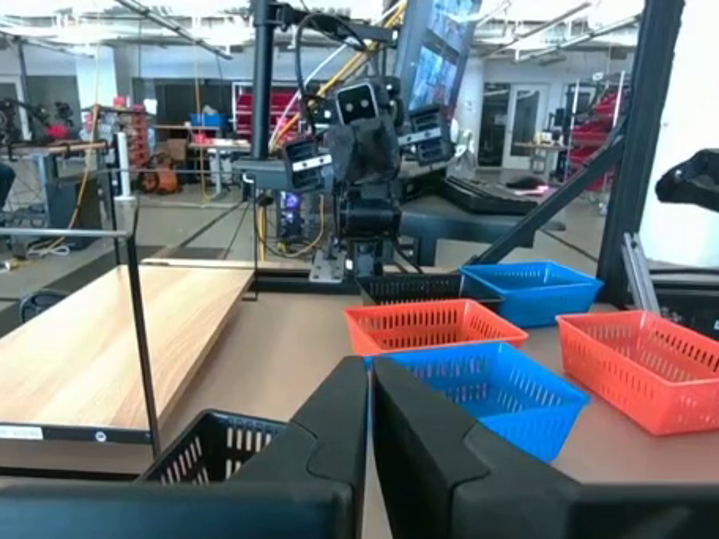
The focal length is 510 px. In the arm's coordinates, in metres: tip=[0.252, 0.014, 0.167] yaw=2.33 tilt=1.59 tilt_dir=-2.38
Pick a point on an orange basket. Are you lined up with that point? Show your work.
Orange basket: pixel (685, 385)
Where the gripper would land if it went straight down: below the image
Offset right in the image ≈ 0.298 m
Offset up in the image ≈ 0.284 m
Image right, in the arm's axes = (cos(yaw), sin(yaw)) = (cos(2.33), sin(2.33)) = (-0.688, 0.725)
Image up, in the arm's axes = (-sin(yaw), cos(yaw)) = (-0.725, -0.688)
Move = offset right × image right + offset up × image up = 0.298 × (-0.688, 0.725) + 0.284 × (-0.725, -0.688) = (-0.411, 0.021) m
Target = tip + move = (0.252, 0.014) + (-0.411, 0.021) = (-0.159, 0.035) m
Length of the move = √((-0.411)² + 0.021²) = 0.412 m
Lined up (within 0.02 m)? 0.412 ≥ 0.02, so no
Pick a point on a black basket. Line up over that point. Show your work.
Black basket: pixel (221, 440)
Where the gripper would land if it went straight down: below the image
Offset right in the image ≈ -0.077 m
Offset up in the image ≈ 0.199 m
Image right, in the arm's axes = (cos(yaw), sin(yaw)) = (cos(2.33), sin(2.33)) = (-0.688, 0.725)
Image up, in the arm's axes = (-sin(yaw), cos(yaw)) = (-0.725, -0.688)
Move = offset right × image right + offset up × image up = -0.077 × (-0.688, 0.725) + 0.199 × (-0.725, -0.688) = (-0.091, -0.193) m
Target = tip + move = (0.252, 0.014) + (-0.091, -0.193) = (0.161, -0.179) m
Length of the move = √((-0.091)² + (-0.193)²) = 0.213 m
Already lined up (within 0.02 m)? 0.213 ≥ 0.02, so no
